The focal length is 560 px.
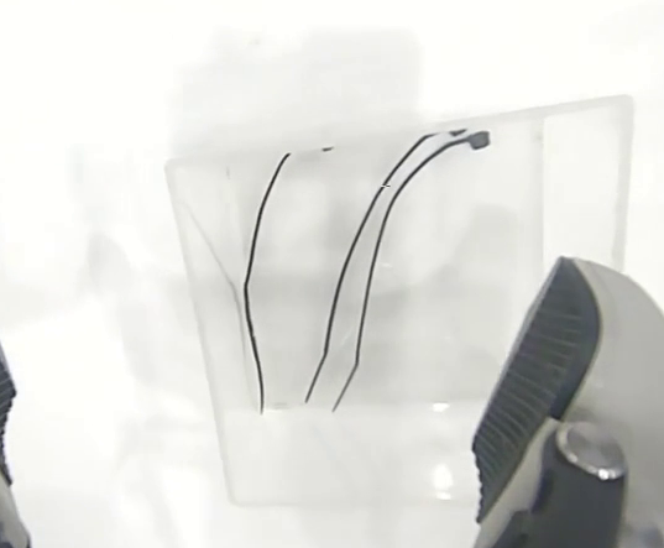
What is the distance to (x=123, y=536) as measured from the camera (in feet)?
0.69

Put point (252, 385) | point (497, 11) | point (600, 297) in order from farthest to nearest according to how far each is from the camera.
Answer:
point (252, 385) → point (497, 11) → point (600, 297)

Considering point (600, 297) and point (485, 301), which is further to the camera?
point (485, 301)

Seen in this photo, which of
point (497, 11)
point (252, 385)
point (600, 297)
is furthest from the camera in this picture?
point (252, 385)

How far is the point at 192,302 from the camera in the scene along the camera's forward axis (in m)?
0.18

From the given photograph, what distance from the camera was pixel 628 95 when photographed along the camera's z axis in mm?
154

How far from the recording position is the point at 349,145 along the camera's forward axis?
0.16 meters

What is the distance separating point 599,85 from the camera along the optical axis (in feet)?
0.50

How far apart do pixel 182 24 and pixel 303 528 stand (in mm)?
176

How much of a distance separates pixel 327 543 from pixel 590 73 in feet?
0.57

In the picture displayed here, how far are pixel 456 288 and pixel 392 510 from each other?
8.5 cm

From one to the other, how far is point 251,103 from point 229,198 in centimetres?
2.9

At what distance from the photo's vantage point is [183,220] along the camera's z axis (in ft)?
0.55

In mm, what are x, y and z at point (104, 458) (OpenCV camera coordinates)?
(-87, 70, 199)

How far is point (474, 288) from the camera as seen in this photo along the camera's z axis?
0.17 meters

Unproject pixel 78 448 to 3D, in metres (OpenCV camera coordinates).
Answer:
(-0.097, 0.066, 0.197)

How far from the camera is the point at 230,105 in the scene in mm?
155

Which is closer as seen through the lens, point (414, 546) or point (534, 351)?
point (534, 351)

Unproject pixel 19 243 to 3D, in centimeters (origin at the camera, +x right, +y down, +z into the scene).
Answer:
(-10.6, -1.0, 17.0)

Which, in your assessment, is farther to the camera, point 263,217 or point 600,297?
point 263,217

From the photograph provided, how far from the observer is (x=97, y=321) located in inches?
7.05

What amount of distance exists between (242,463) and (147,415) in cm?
3.8

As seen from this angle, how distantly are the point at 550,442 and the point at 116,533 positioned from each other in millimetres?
191
